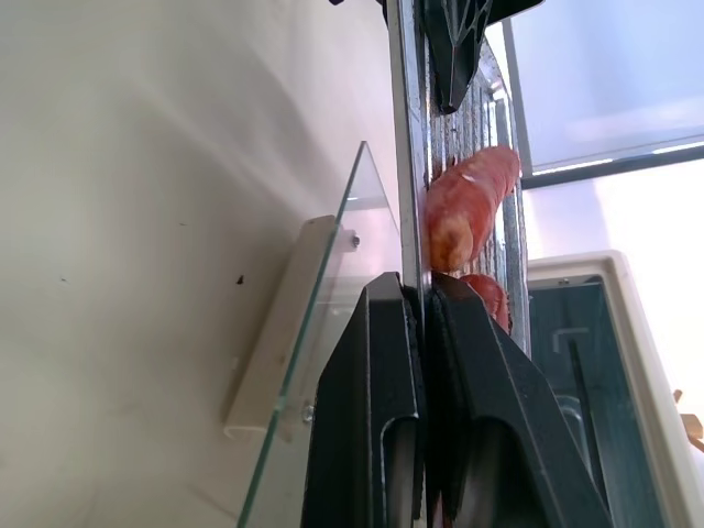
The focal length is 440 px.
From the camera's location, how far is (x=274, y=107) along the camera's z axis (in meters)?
0.279

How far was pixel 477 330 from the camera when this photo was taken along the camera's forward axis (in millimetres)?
68

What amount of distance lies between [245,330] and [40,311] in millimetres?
99

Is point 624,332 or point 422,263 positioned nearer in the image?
point 422,263

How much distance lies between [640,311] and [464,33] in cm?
21.8

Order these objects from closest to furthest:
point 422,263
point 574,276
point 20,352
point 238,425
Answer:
point 422,263 → point 20,352 → point 238,425 → point 574,276

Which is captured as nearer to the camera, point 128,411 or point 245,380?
point 128,411

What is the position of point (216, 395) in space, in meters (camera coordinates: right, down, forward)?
(-0.057, 0.058, 0.189)

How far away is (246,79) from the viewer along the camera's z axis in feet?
0.835

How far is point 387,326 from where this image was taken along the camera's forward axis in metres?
0.069

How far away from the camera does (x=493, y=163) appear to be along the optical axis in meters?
0.131

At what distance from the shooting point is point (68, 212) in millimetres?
137

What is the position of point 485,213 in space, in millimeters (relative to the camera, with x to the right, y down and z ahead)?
(34, -12, 108)

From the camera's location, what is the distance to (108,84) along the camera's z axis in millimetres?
160

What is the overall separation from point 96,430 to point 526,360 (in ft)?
0.436

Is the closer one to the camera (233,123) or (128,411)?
(128,411)

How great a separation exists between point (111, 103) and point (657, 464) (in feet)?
0.958

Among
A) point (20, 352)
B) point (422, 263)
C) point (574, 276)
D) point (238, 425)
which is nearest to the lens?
point (422, 263)

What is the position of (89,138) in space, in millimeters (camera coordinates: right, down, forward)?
(-89, -43, 149)

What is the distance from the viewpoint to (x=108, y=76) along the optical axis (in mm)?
160

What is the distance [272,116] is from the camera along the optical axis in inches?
10.86

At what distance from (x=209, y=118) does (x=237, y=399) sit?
138mm

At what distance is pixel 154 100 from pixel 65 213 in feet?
0.234
